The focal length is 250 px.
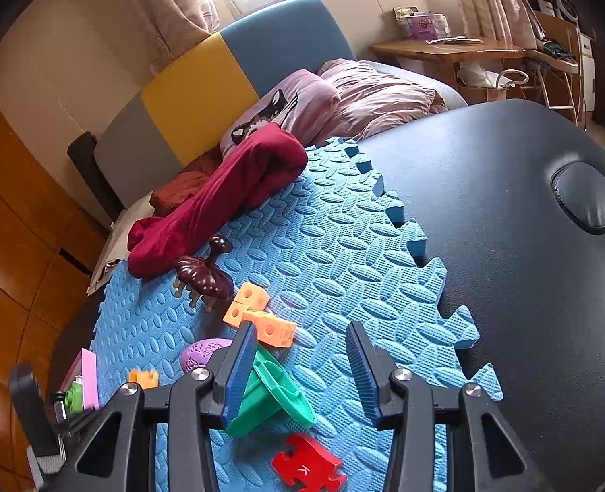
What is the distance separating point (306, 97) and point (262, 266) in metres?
0.407

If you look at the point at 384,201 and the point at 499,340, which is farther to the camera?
the point at 384,201

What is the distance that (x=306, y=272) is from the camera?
21.8 cm

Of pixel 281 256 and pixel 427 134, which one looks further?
pixel 427 134

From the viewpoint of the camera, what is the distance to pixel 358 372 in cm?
8.8

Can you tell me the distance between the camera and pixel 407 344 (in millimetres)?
145

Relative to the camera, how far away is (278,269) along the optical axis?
0.234 metres

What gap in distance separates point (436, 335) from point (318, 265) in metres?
0.117

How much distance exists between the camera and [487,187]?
199mm

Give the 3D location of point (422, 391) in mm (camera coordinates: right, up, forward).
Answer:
(39, -46, 62)

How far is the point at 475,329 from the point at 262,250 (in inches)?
8.34

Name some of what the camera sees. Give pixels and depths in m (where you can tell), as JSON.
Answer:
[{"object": "brown pronged massager", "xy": [203, 277], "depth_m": 0.201}, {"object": "pink box", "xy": [84, 368]}, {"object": "purple egg", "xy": [199, 352], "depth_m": 0.174}, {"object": "black padded table", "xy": [508, 229], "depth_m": 0.162}]

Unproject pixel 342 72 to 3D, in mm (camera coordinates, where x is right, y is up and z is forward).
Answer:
(101, 442, 511)

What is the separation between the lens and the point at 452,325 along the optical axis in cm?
13.9

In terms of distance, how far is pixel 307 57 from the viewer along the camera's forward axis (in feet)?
2.162

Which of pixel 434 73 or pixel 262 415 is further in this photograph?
pixel 434 73

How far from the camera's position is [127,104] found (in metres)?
0.675

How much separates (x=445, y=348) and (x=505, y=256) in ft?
0.308
